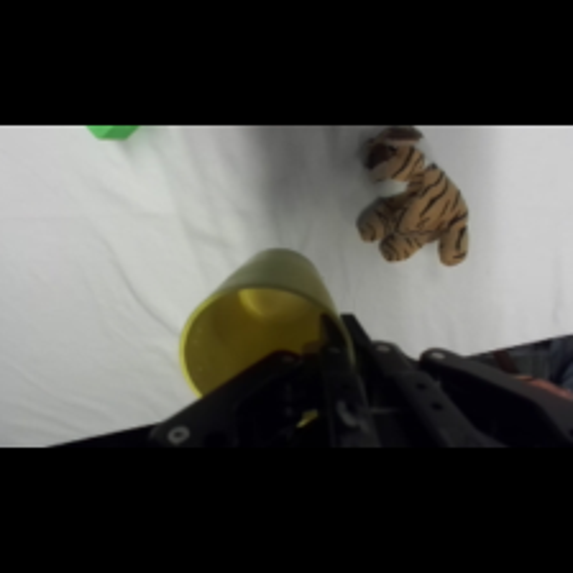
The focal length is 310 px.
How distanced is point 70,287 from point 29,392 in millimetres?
215

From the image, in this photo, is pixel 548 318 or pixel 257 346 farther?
pixel 548 318

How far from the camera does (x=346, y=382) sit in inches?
3.61

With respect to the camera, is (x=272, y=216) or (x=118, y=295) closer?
(x=272, y=216)

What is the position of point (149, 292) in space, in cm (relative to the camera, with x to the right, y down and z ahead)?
(-17.7, 0.3, 39.8)

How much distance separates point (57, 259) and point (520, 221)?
548 mm

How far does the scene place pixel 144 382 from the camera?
1.519 ft

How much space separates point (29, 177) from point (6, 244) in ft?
0.311

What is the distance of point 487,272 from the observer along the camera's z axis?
14.72 inches

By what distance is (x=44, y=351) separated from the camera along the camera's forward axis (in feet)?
1.454

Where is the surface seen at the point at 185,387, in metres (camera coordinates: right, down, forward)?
(-0.154, 0.147, 0.466)

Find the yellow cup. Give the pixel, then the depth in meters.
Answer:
(251, 331), 0.201 meters

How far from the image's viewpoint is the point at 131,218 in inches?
14.06

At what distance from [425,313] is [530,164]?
0.634 ft

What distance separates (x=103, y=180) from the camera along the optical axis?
340 mm

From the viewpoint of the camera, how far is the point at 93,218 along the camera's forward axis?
1.176 feet

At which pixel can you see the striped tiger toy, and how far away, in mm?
[415,211], 285 mm

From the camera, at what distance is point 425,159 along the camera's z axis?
28.1cm

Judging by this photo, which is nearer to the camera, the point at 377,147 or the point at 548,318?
the point at 377,147
